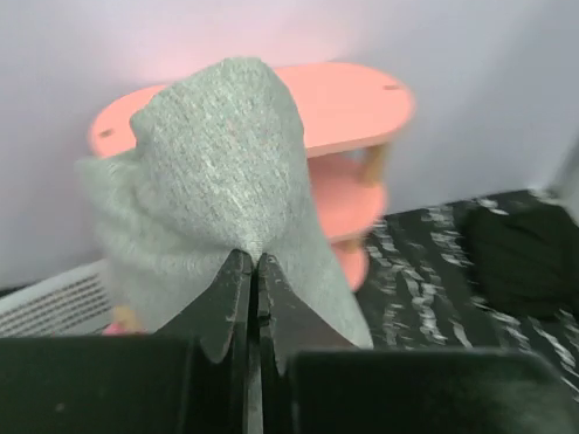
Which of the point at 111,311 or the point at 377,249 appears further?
the point at 377,249

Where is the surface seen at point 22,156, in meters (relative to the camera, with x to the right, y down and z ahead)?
(-0.362, -0.082, 0.593)

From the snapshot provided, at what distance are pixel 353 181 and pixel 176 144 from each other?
0.581m

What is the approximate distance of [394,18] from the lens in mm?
625

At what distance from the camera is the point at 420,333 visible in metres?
0.763

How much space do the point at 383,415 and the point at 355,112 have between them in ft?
1.806

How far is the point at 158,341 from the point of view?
0.033m

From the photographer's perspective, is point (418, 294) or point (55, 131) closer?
point (55, 131)

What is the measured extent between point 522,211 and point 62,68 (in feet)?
2.870

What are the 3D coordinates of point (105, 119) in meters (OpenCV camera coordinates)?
(-0.217, -0.115, 0.523)

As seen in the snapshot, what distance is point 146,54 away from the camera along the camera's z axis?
1.804 feet

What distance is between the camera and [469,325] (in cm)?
77.9

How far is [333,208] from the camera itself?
2.216 ft

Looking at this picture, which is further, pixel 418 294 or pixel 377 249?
pixel 377 249

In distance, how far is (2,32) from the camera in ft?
1.567

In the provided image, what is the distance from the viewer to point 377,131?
53.5cm

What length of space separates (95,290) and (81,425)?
2.441ft

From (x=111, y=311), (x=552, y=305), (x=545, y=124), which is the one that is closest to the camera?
(x=111, y=311)

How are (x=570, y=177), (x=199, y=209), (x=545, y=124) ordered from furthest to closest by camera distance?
(x=570, y=177)
(x=545, y=124)
(x=199, y=209)

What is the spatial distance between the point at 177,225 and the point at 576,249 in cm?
87.3

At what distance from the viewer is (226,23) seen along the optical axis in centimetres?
55.6

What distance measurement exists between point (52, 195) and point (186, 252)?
0.595 m

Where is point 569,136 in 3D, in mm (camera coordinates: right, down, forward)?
(567, -165, 948)
